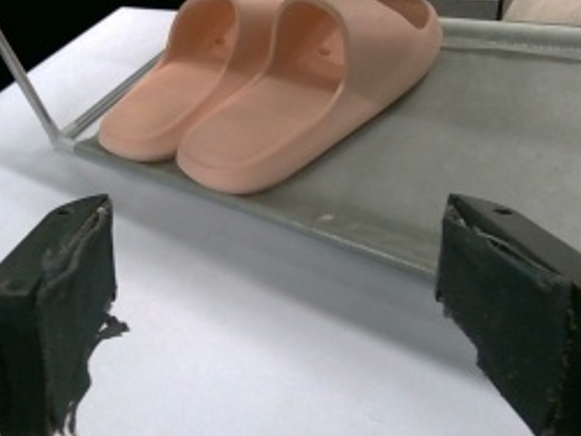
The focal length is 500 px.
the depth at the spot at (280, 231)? About 32.6 centimetres
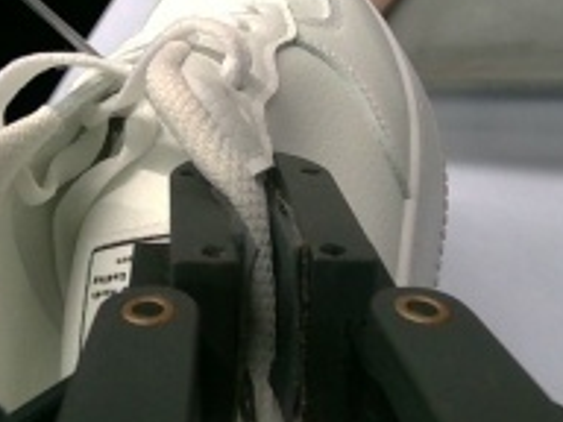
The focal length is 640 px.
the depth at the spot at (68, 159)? About 14.8 centimetres
